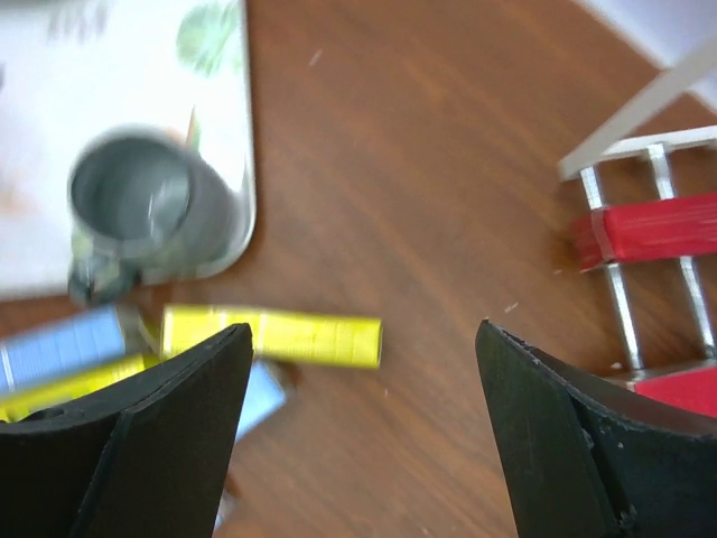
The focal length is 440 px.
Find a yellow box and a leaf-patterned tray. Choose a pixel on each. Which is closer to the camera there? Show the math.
Yellow box: at (292, 336), depth ≈ 31.1 cm
Leaf-patterned tray: at (91, 67), depth ≈ 37.7 cm
Depths: 31.1 < 37.7
Closer to the camera: yellow box
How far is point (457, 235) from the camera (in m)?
0.361
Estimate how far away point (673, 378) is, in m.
0.273
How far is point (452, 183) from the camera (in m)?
0.367
